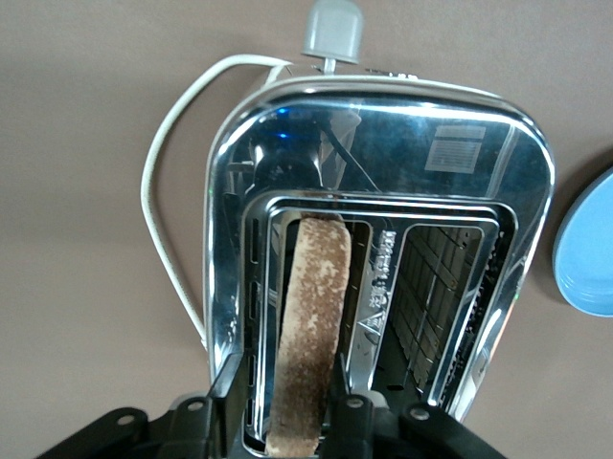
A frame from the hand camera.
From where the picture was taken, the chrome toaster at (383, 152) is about 14cm away.
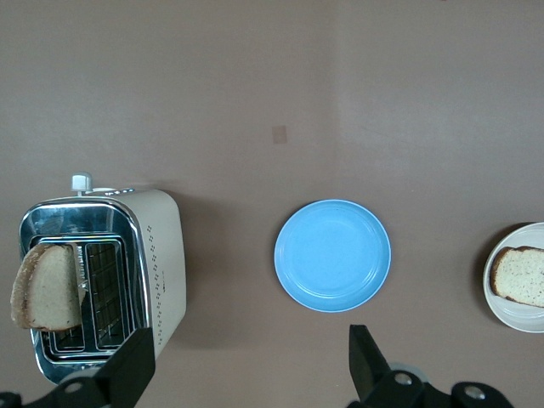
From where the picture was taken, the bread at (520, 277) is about 57cm away.
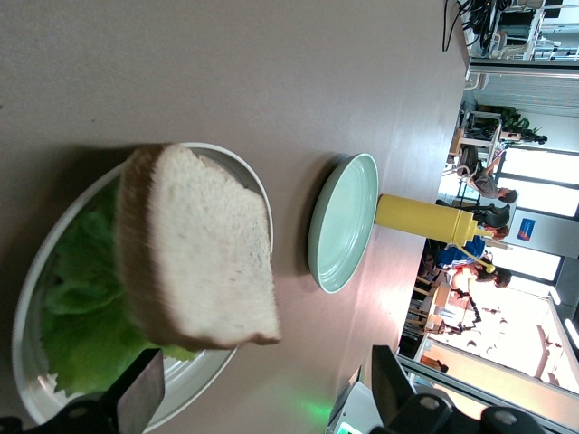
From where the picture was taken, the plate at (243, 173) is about 26cm away.
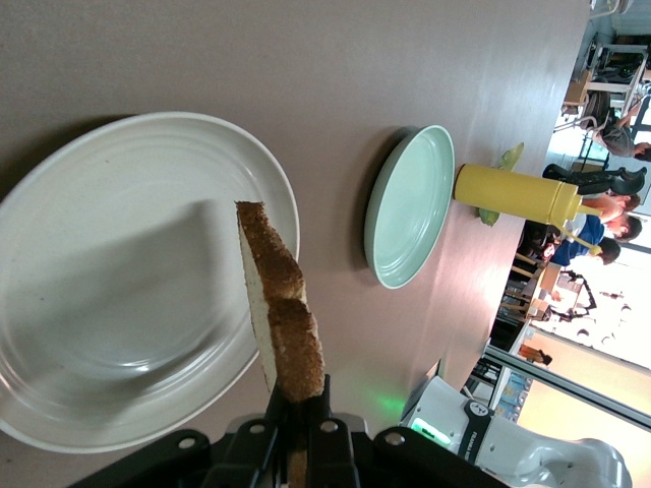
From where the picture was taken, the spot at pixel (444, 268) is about 72cm away.
